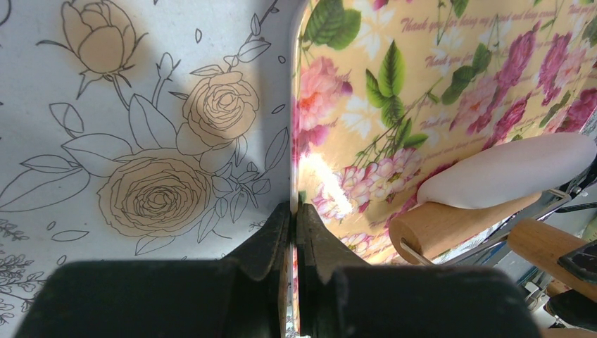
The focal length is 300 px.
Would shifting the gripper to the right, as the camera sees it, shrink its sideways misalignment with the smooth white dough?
yes
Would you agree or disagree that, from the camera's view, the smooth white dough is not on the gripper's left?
agree
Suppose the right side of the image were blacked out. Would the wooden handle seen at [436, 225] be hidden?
yes
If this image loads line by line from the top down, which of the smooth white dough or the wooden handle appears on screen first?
the smooth white dough
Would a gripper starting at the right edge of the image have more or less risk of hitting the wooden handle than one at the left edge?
more
